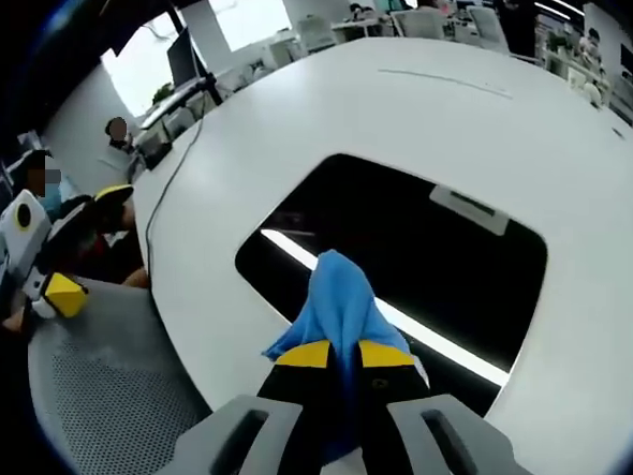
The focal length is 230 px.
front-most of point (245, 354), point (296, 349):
point (296, 349)
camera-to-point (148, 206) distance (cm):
34
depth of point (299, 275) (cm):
16
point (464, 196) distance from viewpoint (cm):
15
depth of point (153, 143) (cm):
151
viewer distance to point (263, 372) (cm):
13
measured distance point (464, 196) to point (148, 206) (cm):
47
